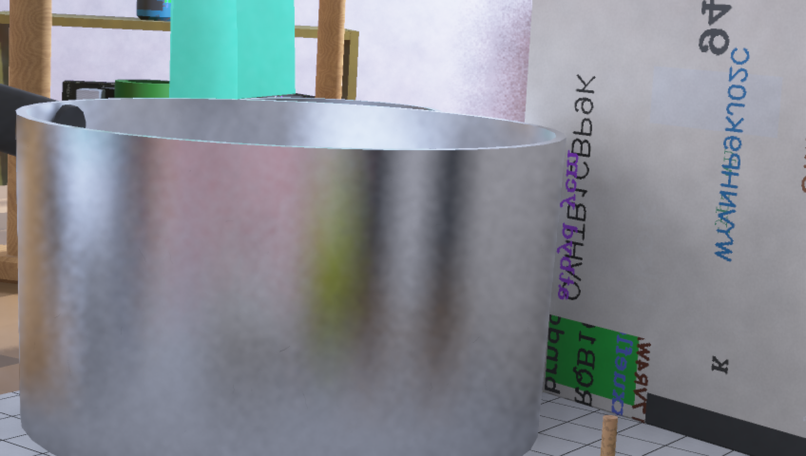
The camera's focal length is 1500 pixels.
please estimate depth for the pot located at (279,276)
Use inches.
15.5 inches
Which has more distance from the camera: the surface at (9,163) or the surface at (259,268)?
the surface at (9,163)
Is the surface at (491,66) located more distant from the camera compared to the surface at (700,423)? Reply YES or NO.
YES
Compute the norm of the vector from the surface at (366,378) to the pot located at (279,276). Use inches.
1.5 inches
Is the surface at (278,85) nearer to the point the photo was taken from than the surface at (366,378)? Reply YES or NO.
NO
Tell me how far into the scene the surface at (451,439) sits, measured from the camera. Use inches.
16.5 inches
